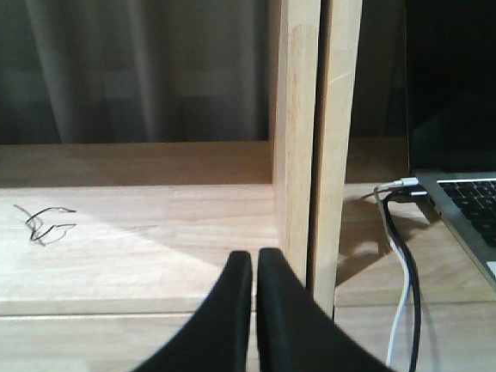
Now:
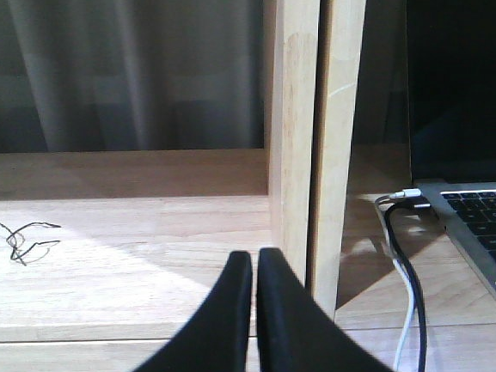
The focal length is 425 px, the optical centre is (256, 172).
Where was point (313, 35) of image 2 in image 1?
[315, 27]
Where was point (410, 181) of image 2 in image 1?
[408, 171]
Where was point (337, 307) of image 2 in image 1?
[337, 285]
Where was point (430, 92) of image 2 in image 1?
[428, 86]
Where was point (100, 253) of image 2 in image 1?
[113, 235]
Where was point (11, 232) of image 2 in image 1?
[30, 216]
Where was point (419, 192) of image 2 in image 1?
[417, 181]
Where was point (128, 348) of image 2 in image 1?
[141, 321]
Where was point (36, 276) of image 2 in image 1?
[55, 255]
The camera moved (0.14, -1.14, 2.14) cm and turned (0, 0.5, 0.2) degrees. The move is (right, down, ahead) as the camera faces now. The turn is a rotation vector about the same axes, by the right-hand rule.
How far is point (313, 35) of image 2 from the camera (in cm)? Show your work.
Match in image 1: (315, 27)
Lens distortion: small
Corrected for the turn = (315, 27) rotated by (0, -0.5, -0.2) degrees = (311, 27)
Shift in y = 27 − 35 = -8 px, too small to triangulate
Depth by eye ≈ 21.9 cm
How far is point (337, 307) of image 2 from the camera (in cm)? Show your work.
Match in image 1: (337, 285)
Lens distortion: small
Corrected for the turn = (337, 285) rotated by (0, -0.5, -0.2) degrees = (334, 285)
Shift in y = 285 − 307 = -22 px
Pixels from centre = 285 − 172 = 113 px
Depth = (focal length × move down − pixels from centre × move ahead) ÷ shift = (425 × (-1.14) − 113 × 2.14) ÷ (-22) = (-484.5 − 241.82) ÷ (-22) = -726.32 ÷ (-22) = 33.0 cm
